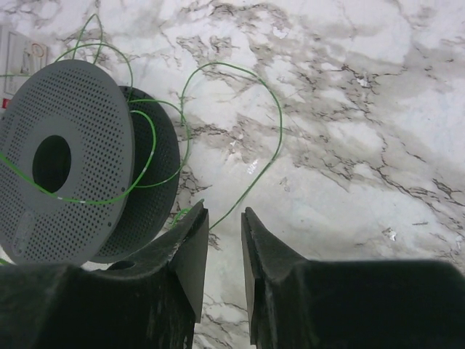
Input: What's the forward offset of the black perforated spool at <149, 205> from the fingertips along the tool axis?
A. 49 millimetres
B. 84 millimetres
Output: B
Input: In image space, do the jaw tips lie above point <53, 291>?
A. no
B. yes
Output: B
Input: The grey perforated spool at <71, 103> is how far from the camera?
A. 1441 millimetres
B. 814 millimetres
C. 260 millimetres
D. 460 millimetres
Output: C
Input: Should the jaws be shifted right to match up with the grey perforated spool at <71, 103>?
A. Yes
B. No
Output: B
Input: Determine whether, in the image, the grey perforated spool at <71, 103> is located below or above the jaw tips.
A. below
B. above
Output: B
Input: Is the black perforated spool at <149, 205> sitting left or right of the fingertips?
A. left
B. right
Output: A
